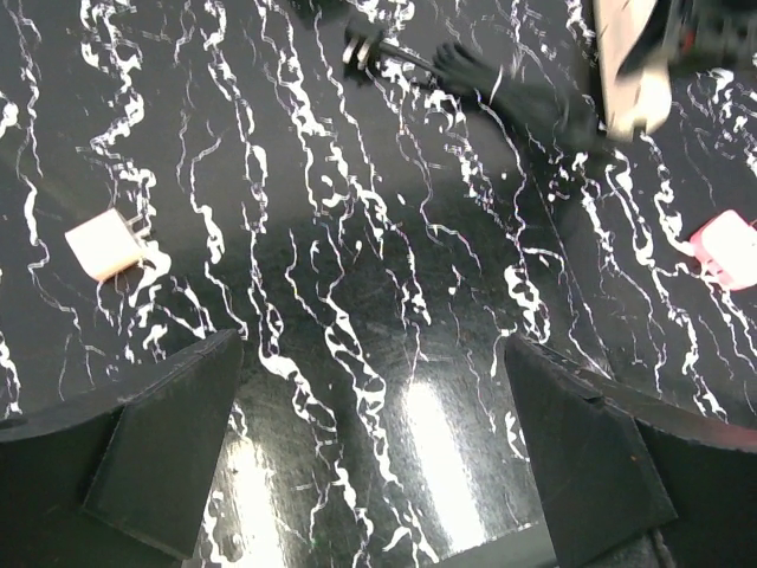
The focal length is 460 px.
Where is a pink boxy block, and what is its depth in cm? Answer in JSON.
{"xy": [724, 243], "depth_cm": 41.9}
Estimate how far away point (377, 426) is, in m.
0.367
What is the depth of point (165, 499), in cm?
9.7
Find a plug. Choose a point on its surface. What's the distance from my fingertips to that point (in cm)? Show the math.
Where the fingertips would meet: pixel (374, 348), depth ≈ 14.9 cm
Plug: pixel (107, 247), depth ≈ 35.7 cm
Forward = object depth - fingertip depth = 35.7 - 14.9 = 20.8 cm
Right of the fingertips ≈ -21.2 cm
Down from the fingertips ≈ -5.1 cm
Total distance = sqrt(forward^2 + right^2 + down^2) = sqrt(20.8^2 + (-21.2)^2 + (-5.1)^2) = 30.1 cm
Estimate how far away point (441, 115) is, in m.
0.449
